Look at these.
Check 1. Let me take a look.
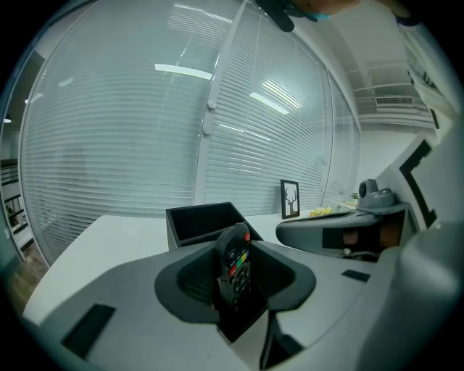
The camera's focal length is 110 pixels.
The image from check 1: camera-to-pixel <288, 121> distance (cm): 53.7
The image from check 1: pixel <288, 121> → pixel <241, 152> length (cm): 37.3
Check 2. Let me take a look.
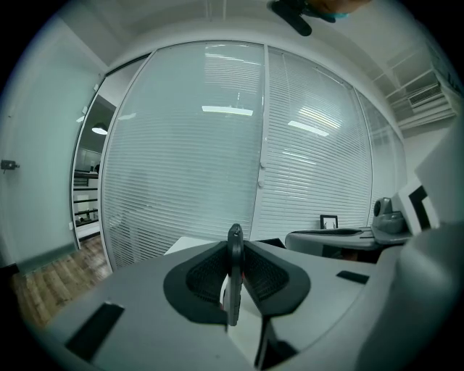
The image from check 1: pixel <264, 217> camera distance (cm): 55.8
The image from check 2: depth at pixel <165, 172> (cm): 55.0
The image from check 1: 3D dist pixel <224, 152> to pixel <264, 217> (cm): 38.2
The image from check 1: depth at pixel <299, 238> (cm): 10.5
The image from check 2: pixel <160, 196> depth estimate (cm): 54.8
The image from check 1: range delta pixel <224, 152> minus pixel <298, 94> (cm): -11.0
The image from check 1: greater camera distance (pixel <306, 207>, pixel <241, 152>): pixel <306, 207>
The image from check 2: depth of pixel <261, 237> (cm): 55.9
